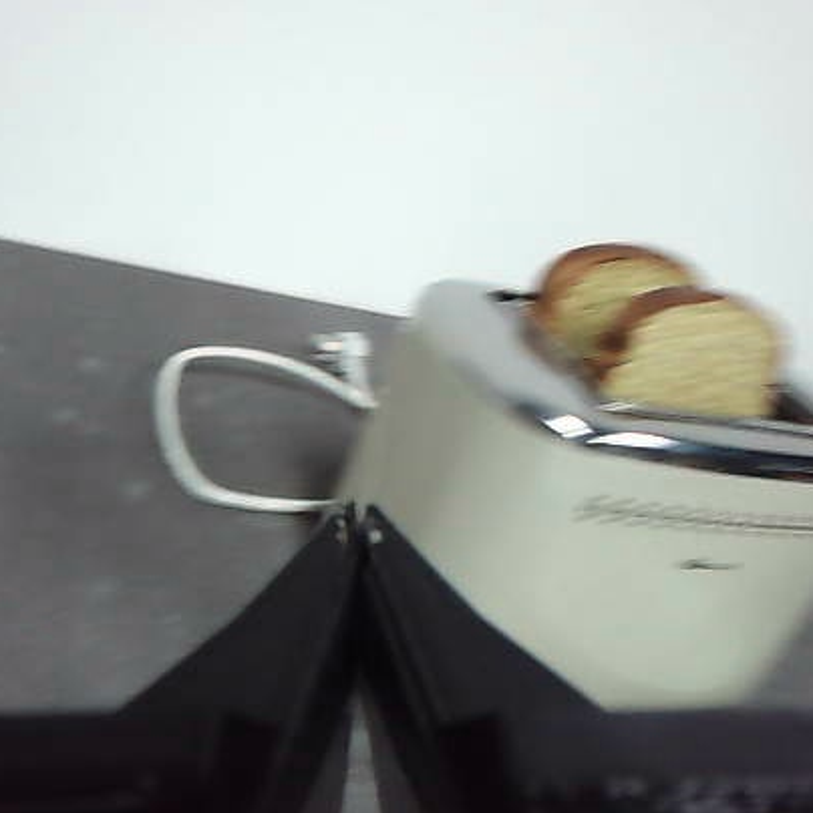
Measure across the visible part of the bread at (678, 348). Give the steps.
Actual size ≈ 9.0 cm
Endpoints: (599, 338), (777, 361)
Apparent size = √((777 − 599)² + (361 − 338)²) = 179 px
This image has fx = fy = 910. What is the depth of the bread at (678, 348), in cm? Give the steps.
Depth = focal length × actual size / apparent size = 910 × 9.0 / 179 = 45.8 cm
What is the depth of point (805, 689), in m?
0.582
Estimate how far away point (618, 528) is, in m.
0.387
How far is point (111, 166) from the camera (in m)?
0.804
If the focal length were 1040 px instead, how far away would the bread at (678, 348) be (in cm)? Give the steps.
Depth = focal length × actual size / apparent size = 1040 × 9.0 / 179 = 52.3 cm
